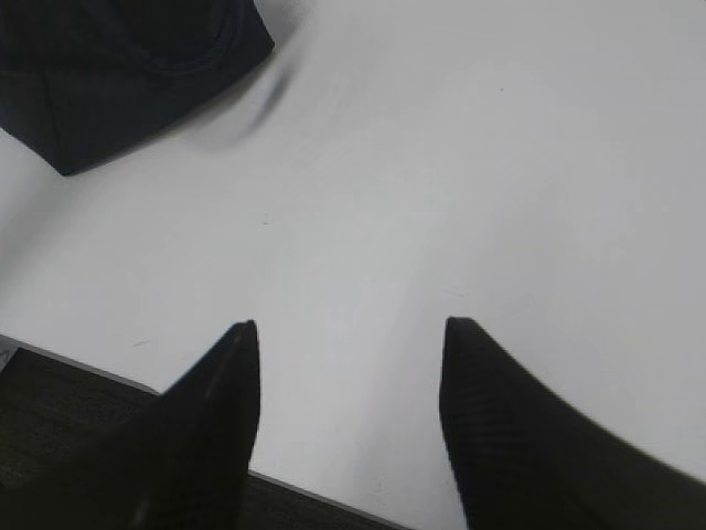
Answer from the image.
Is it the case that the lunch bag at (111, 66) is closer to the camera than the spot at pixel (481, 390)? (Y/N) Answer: N.
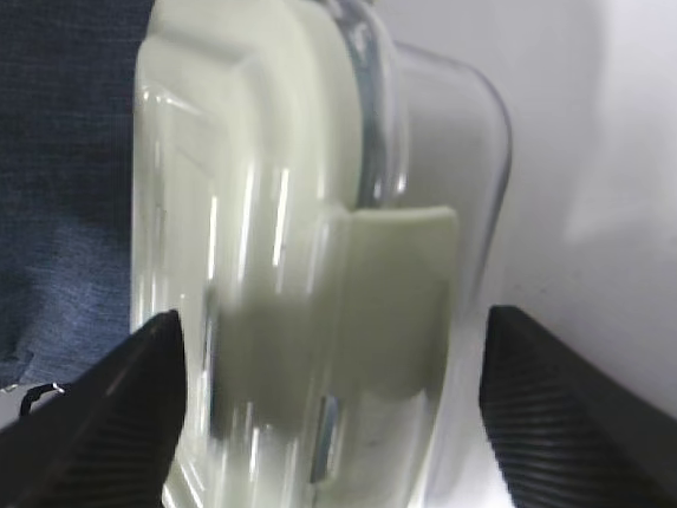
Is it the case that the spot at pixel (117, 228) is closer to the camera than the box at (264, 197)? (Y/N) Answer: N.
